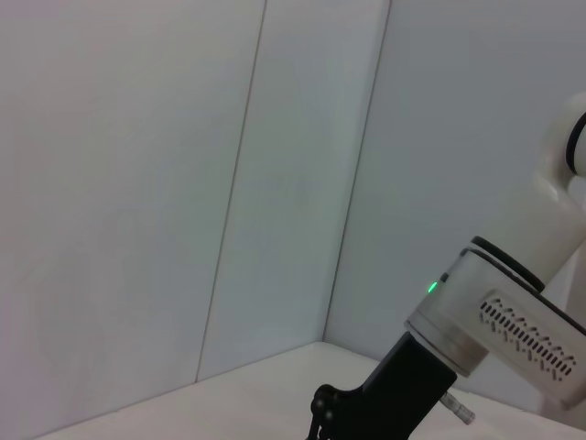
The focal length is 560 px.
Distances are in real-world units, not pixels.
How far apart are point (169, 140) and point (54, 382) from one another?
0.27 m

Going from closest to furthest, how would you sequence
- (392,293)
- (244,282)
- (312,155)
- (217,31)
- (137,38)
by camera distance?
(137,38) → (217,31) → (244,282) → (312,155) → (392,293)

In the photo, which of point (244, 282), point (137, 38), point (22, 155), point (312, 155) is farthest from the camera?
point (312, 155)

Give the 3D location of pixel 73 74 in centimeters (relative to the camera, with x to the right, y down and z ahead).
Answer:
(-18.8, -13.1, 49.7)

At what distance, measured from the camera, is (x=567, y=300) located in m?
0.91

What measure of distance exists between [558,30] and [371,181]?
391 mm

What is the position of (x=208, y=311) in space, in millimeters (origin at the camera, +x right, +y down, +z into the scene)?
(-105, 118, 746)

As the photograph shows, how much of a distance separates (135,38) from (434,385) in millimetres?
422

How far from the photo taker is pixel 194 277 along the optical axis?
0.70m

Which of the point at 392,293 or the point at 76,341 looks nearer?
the point at 76,341

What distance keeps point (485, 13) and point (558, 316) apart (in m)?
0.70

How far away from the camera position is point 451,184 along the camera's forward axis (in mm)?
987

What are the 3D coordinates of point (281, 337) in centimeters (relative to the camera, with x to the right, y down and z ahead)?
(-0.9, 19.5, 94.6)

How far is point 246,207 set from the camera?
2.542ft

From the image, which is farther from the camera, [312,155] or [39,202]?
[312,155]

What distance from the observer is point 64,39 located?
0.48 m

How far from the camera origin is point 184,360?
0.72 m

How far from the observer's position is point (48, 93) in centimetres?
47.9

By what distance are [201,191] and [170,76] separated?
0.477ft

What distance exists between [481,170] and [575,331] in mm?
593

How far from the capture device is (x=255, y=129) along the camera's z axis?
2.485ft

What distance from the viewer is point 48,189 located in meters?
0.50

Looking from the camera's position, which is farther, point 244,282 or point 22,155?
point 244,282
